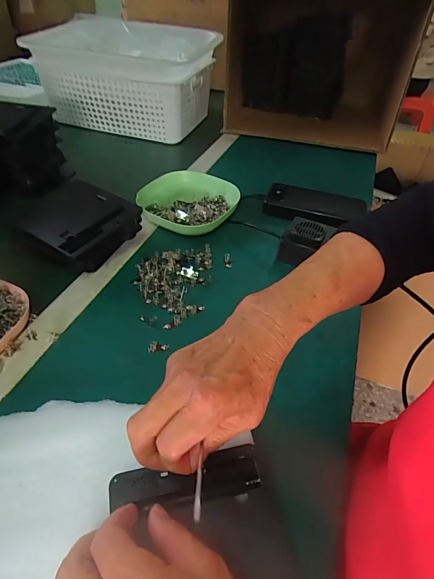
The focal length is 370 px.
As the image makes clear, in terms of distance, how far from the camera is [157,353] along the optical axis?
0.381 m

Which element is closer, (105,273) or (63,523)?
(63,523)

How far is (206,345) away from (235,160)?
59.1 cm

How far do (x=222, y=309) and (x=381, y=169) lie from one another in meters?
1.075

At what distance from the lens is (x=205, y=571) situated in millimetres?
194

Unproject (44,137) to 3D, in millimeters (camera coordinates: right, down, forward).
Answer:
(-286, -251, 607)

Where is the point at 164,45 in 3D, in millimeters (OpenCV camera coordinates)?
(-124, -571, 858)

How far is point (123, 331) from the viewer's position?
400 mm

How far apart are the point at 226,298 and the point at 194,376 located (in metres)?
0.206

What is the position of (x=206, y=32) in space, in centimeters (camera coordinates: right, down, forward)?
(-2.5, -59.5, 85.0)

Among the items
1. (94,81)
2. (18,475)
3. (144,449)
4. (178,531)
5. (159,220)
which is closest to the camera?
(178,531)

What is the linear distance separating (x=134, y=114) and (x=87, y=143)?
157 mm

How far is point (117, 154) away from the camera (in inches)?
33.99

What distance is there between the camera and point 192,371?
25.0cm

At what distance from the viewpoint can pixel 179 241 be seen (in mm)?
523

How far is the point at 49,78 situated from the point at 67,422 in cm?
74.8

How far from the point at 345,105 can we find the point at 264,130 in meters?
0.256

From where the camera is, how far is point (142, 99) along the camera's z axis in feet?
2.424

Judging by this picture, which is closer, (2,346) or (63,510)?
(63,510)

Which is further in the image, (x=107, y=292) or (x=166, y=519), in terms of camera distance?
(x=107, y=292)

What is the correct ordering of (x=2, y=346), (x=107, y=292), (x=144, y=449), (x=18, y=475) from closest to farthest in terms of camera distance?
(x=144, y=449), (x=18, y=475), (x=2, y=346), (x=107, y=292)

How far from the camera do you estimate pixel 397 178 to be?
49.74 inches

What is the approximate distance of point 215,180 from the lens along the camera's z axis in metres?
0.600
